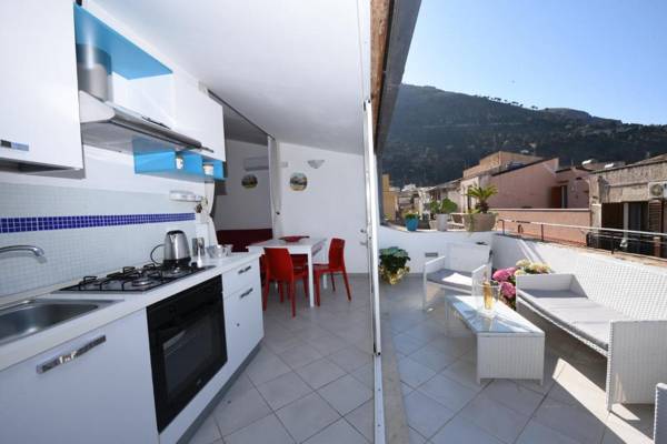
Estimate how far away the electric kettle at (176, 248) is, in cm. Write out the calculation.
Opposite edges: (176, 229), (176, 267)
Physical size: about 26.1 cm
Apparent size = 267 - 229 = 38 px
Focal length: about 260 px
Distance from the camera = focal length * physical size / apparent size = 260 * 26.1 / 38 = 178.6 cm
